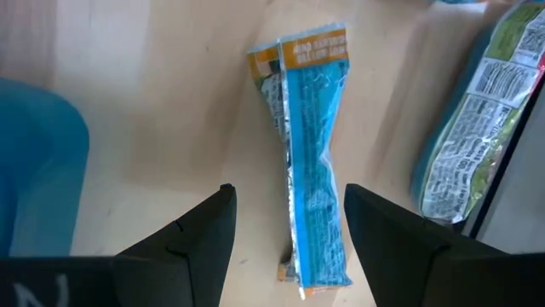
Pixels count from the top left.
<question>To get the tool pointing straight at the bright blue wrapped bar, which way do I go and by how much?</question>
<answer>6mm to the right / 11mm up</answer>
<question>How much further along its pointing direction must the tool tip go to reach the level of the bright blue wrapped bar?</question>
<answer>12mm</answer>
